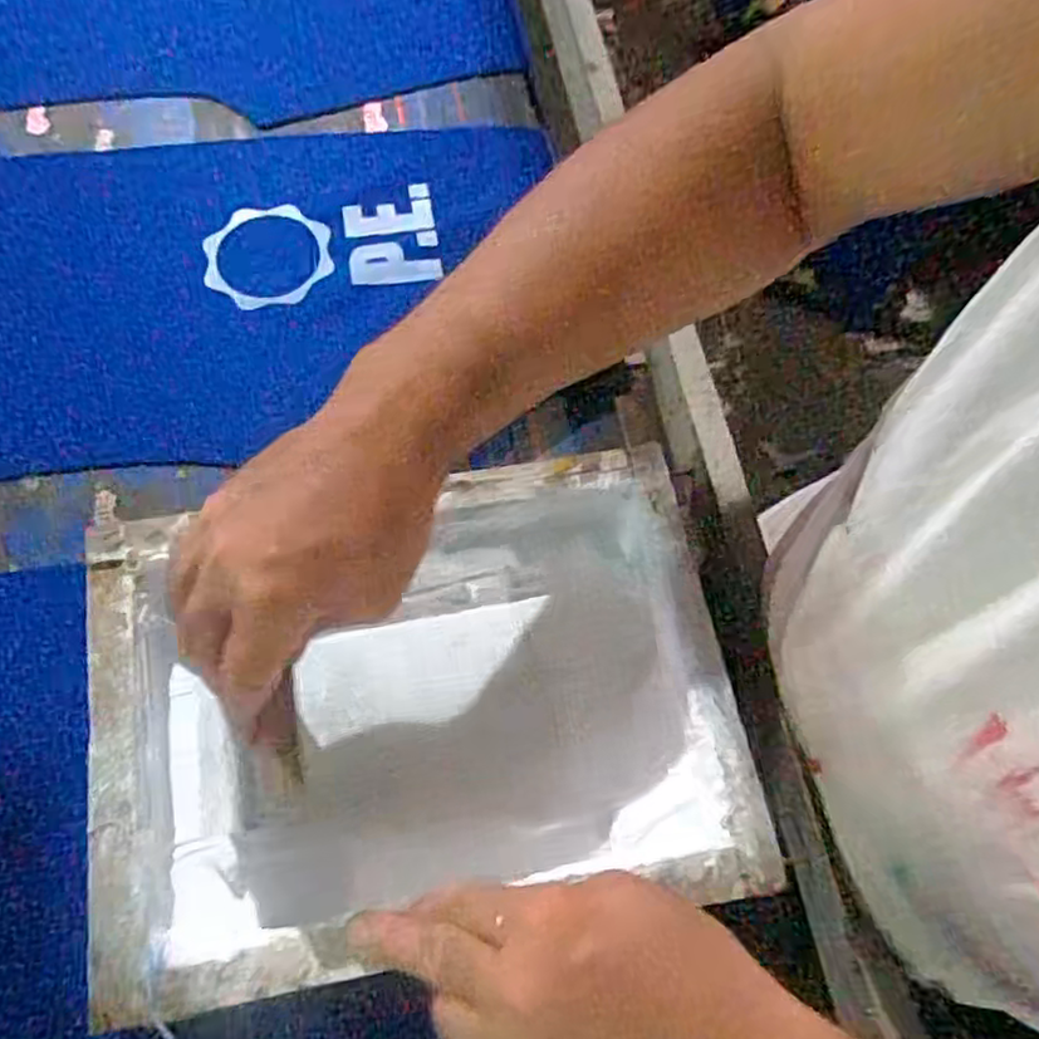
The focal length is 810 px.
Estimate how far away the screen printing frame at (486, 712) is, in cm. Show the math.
Edge pixels: (86, 840), (780, 840)
Real size ≈ 36.6 cm
Size in the image = 780 - 86 = 694 px
Distance from the camera = focal length × real size / size in the image = 810 × 36.6 / 694 = 42.7 cm
